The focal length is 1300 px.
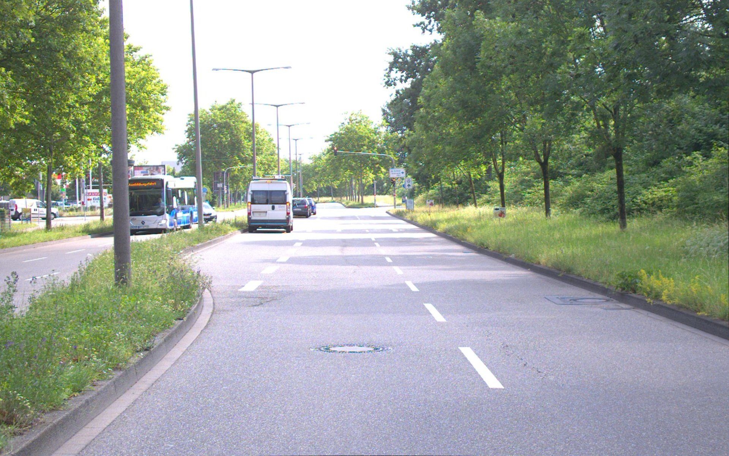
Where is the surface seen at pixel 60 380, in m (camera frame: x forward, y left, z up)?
(8.86, 2.06, -1.06)

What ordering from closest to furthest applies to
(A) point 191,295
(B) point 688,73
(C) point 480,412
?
1. (C) point 480,412
2. (A) point 191,295
3. (B) point 688,73

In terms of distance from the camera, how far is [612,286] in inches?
859

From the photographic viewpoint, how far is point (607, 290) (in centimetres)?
2211

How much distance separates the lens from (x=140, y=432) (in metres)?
8.82

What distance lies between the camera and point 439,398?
34.0 feet

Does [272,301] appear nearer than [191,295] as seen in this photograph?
No

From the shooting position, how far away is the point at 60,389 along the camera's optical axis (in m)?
8.83

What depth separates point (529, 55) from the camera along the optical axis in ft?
136

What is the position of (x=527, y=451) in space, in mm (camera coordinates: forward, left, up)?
(8209, -1045, -1426)

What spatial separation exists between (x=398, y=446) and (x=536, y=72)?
32637 millimetres

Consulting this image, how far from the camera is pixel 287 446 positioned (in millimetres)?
8245

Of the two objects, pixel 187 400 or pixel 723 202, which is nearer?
pixel 187 400

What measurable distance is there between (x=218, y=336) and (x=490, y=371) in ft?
13.5

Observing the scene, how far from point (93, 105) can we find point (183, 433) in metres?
47.5

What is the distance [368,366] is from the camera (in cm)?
1231

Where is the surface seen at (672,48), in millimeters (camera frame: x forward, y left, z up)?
(24868, -5939, 3318)

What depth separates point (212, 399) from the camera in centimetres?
1029

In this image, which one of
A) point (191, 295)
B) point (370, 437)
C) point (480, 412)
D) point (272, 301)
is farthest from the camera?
point (272, 301)

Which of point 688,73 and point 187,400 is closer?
point 187,400

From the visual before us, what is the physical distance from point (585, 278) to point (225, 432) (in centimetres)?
1657

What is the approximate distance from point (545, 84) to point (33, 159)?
37.2 metres

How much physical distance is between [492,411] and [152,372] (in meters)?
3.19
